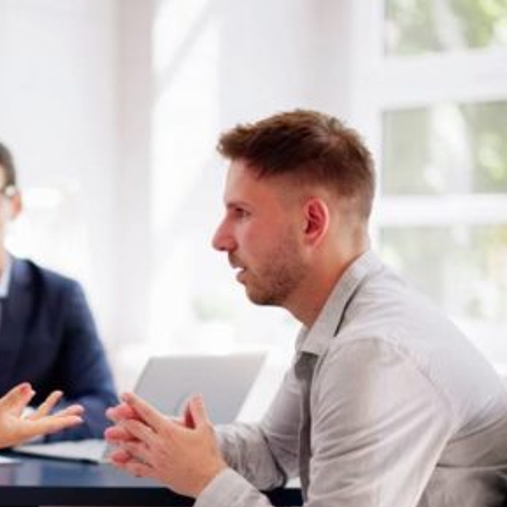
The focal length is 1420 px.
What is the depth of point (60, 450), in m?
3.018
